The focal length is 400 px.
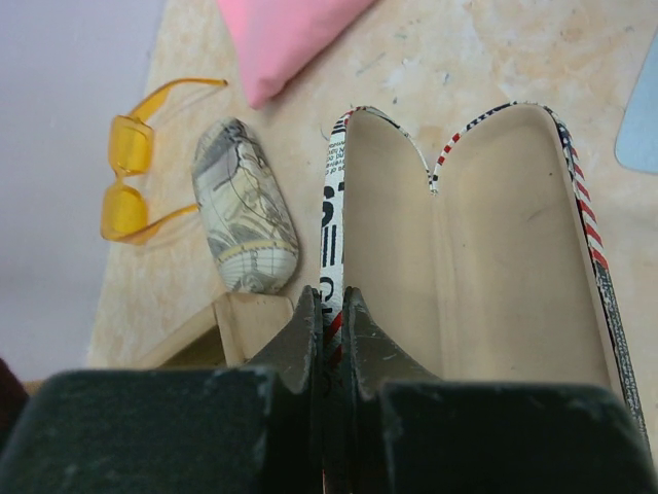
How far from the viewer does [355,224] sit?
0.15 metres

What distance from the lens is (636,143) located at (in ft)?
0.54

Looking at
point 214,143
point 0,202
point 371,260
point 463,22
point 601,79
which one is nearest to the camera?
point 371,260

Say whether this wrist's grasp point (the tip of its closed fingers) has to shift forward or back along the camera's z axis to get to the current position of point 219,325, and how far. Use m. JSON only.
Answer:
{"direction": "forward", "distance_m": 0.088}

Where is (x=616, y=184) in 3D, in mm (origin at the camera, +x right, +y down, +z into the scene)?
(118, -26, 166)

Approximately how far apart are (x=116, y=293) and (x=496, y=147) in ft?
1.46

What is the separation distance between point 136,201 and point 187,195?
83 mm

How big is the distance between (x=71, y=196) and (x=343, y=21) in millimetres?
380

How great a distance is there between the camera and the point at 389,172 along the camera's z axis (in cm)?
17.1

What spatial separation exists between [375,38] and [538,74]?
11.7cm

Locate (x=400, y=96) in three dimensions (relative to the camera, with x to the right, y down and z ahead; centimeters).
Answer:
(4.1, -9.3, 24.6)

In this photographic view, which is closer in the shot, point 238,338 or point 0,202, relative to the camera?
point 238,338

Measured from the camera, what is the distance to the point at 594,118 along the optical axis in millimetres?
175

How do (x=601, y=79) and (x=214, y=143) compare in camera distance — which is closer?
(x=601, y=79)

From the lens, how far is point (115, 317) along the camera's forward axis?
0.46 meters

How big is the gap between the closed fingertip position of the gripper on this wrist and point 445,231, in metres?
0.06

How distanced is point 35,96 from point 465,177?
478 mm

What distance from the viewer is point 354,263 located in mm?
148

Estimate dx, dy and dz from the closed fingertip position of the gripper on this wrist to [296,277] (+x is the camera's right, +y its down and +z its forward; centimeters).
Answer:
(-2.7, 0.1, 12.8)

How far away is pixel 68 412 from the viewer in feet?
0.10

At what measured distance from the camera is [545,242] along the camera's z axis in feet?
0.49

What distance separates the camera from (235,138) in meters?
0.30

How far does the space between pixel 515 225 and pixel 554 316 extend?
39mm

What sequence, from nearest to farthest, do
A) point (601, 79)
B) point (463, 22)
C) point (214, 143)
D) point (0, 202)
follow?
point (601, 79) < point (463, 22) < point (214, 143) < point (0, 202)

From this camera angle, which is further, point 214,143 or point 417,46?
point 214,143

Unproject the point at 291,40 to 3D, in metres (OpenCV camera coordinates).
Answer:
(-0.030, -0.146, 0.281)

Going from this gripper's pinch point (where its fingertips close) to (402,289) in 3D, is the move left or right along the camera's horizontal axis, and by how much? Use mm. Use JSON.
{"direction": "right", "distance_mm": 27}
